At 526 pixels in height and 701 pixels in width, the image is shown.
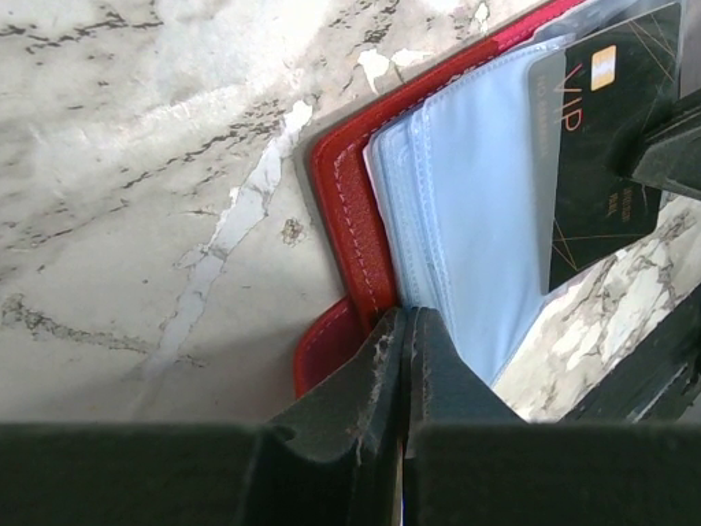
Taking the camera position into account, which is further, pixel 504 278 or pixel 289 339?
pixel 504 278

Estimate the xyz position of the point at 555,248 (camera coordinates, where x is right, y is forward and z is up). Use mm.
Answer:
(64, 179, 4)

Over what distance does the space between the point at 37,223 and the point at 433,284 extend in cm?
8.6

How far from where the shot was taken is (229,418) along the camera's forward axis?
13.4cm

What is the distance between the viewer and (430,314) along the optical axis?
0.135 metres

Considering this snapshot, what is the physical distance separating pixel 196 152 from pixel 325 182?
0.087 ft

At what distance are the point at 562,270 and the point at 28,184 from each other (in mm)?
150

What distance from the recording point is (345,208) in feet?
0.419

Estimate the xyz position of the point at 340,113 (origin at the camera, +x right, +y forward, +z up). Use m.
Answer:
(-0.002, 0.122, 0.031)

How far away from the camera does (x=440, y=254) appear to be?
0.145m

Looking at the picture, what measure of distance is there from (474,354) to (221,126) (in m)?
0.098

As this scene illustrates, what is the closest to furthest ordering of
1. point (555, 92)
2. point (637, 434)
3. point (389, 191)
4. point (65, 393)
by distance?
point (637, 434), point (65, 393), point (389, 191), point (555, 92)

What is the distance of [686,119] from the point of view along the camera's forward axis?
0.551ft

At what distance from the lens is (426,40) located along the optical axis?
129 mm

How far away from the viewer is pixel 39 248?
97mm

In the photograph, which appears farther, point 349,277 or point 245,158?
point 349,277

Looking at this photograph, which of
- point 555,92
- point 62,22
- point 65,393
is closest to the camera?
point 62,22

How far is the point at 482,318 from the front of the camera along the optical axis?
16.5 cm

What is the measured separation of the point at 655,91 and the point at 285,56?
4.76 inches

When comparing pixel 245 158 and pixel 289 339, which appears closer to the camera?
pixel 245 158

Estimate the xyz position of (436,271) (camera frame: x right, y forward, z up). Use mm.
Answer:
(21, 146, -2)

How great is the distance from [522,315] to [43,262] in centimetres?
13.2

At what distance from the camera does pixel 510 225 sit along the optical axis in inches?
6.25
